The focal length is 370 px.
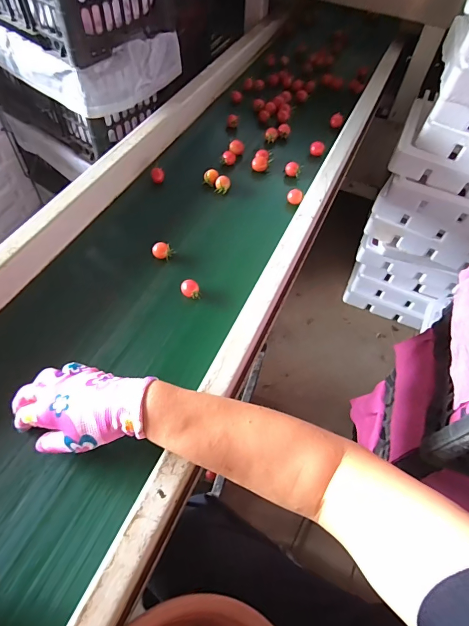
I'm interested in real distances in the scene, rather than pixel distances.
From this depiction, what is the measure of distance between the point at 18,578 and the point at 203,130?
31.22 inches

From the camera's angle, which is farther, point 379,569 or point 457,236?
point 457,236

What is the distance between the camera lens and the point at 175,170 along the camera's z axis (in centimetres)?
70.1

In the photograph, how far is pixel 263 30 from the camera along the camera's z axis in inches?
38.84

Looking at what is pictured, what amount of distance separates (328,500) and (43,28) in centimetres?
88.6

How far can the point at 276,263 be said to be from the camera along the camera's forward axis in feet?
1.690

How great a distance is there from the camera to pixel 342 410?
3.401 ft

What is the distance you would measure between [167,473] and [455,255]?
89.2 cm

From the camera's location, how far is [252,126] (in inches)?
32.12

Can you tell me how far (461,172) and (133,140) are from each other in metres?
0.702

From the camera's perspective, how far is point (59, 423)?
1.185ft

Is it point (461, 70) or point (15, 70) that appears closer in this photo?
point (461, 70)

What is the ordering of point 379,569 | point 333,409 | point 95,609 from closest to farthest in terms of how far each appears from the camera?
point 379,569 < point 95,609 < point 333,409

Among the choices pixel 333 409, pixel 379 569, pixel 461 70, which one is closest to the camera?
pixel 379 569

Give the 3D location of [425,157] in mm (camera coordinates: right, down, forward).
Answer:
(422, -342, 817)

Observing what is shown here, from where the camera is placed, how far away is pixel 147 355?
483 mm

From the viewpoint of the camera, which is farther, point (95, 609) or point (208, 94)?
point (208, 94)

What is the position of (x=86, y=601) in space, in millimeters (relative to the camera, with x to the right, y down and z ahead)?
(-123, 238, 306)

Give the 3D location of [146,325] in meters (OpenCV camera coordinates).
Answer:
(-0.123, 0.017, 0.516)

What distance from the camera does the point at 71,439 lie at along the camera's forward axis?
14.10 inches

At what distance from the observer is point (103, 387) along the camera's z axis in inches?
14.72

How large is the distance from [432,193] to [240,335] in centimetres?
67.7

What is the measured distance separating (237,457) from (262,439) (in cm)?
2.8
